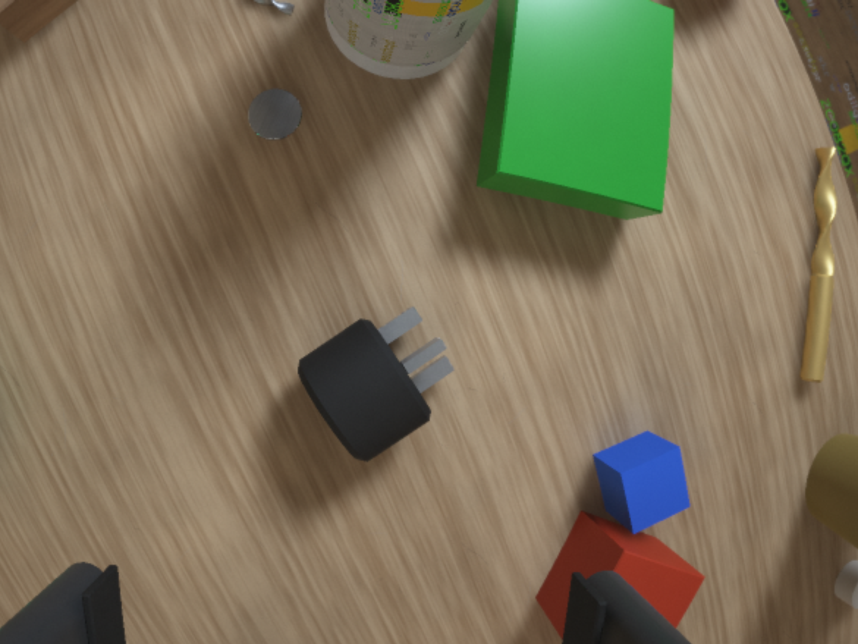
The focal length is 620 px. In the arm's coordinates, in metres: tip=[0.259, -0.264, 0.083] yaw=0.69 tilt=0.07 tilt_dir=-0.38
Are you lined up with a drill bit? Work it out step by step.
Drill bit: pixel (820, 275)
Going straight down, the gripper lands at: (335, 461)
Offset right in the picture ≈ 0.226 m
Offset up in the picture ≈ 0.084 m
Picture right, in the arm's axes = (cos(yaw), sin(yaw)) = (cos(0.69), sin(0.69)) = (0.771, 0.637)
Picture up, in the arm's axes = (-sin(yaw), cos(yaw)) = (-0.637, 0.771)
Move = offset right * picture right + offset up * picture up = 0.226 * (0.771, 0.637) + 0.084 * (-0.637, 0.771) = (0.121, 0.209) m
New position = tip + move = (0.259, -0.264) + (0.121, 0.209) = (0.380, -0.055) m
Distance to move = sqrt(0.121^2 + 0.209^2) = 0.241 m
Lined up (within 0.02 m)? 0.241 >= 0.02, so no
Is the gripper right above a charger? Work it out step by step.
Charger: pixel (371, 385)
Going straight down, the gripper lands at: (335, 461)
Offset right in the picture ≈ 0.011 m
Offset up in the picture ≈ 0.038 m
Picture right, in the arm's axes = (cos(yaw), sin(yaw)) = (cos(0.69), sin(0.69)) = (0.771, 0.637)
Picture up, in the arm's axes = (-sin(yaw), cos(yaw)) = (-0.637, 0.771)
Move = offset right * picture right + offset up * picture up = 0.011 * (0.771, 0.637) + 0.038 * (-0.637, 0.771) = (-0.016, 0.036) m
New position = tip + move = (0.259, -0.264) + (-0.016, 0.036) = (0.243, -0.228) m
Distance to move = sqrt((-0.016)^2 + 0.036^2) = 0.039 m
Lined up (within 0.02 m)? 0.039 >= 0.02, so no
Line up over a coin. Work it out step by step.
Coin: pixel (275, 115)
Going straight down, the gripper lands at: (335, 461)
Offset right in the picture ≈ -0.026 m
Offset up in the picture ≈ 0.135 m
Picture right, in the arm's axes = (cos(yaw), sin(yaw)) = (cos(0.69), sin(0.69)) = (0.771, 0.637)
Picture up, in the arm's axes = (-sin(yaw), cos(yaw)) = (-0.637, 0.771)
Move = offset right * picture right + offset up * picture up = -0.026 * (0.771, 0.637) + 0.135 * (-0.637, 0.771) = (-0.106, 0.088) m
New position = tip + move = (0.259, -0.264) + (-0.106, 0.088) = (0.153, -0.176) m
Distance to move = sqrt((-0.106)^2 + 0.088^2) = 0.138 m
Lined up before moving (within 0.02 m)? 0.138 >= 0.02, so no
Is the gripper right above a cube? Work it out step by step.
Cube: pixel (622, 556)
Going straight down, the gripper lands at: (335, 461)
Offset right in the picture ≈ 0.105 m
Offset up in the picture ≈ -0.026 m
Picture right, in the arm's axes = (cos(yaw), sin(yaw)) = (cos(0.69), sin(0.69)) = (0.771, 0.637)
Picture up, in the arm's axes = (-sin(yaw), cos(yaw)) = (-0.637, 0.771)
Move = offset right * picture right + offset up * picture up = 0.105 * (0.771, 0.637) + (-0.026) * (-0.637, 0.771) = (0.098, 0.047) m
New position = tip + move = (0.259, -0.264) + (0.098, 0.047) = (0.357, -0.217) m
Distance to move = sqrt(0.098^2 + 0.047^2) = 0.109 m
Lined up (within 0.02 m)? 0.109 >= 0.02, so no
